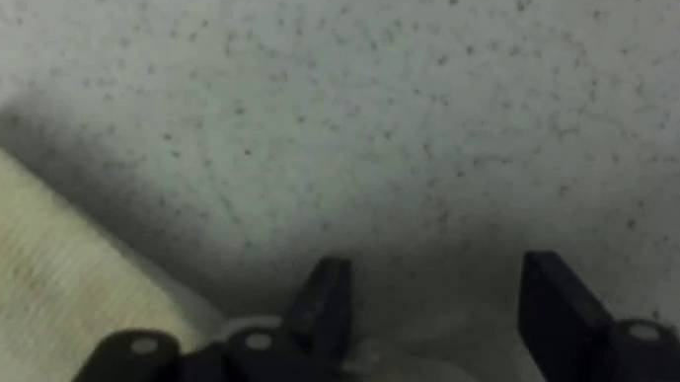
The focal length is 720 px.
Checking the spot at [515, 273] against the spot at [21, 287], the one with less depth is the spot at [21, 287].
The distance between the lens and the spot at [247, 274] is 158mm.
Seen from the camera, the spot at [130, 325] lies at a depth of 148mm.
